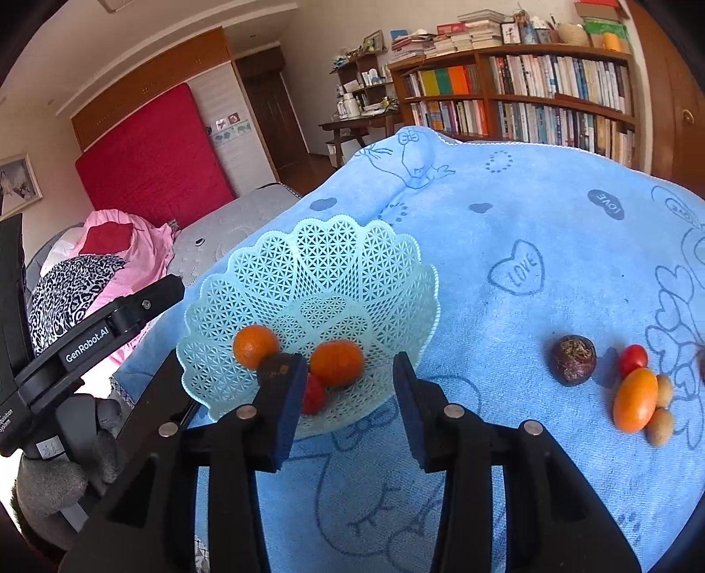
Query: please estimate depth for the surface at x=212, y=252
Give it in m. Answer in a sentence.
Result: In this image, the depth of the surface at x=212, y=252 is roughly 1.40 m.
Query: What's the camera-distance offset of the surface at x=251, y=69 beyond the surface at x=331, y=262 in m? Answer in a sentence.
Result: Along the optical axis, the surface at x=251, y=69 lies beyond the surface at x=331, y=262 by 3.11 m.
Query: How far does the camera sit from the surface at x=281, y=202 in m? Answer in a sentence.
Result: In camera coordinates, the surface at x=281, y=202 has a depth of 1.75 m.
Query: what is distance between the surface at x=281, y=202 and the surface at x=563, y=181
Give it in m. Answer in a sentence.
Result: The direct distance between the surface at x=281, y=202 and the surface at x=563, y=181 works out to 1.71 m.
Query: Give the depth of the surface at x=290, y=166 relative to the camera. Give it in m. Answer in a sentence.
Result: The image puts the surface at x=290, y=166 at a depth of 4.47 m.
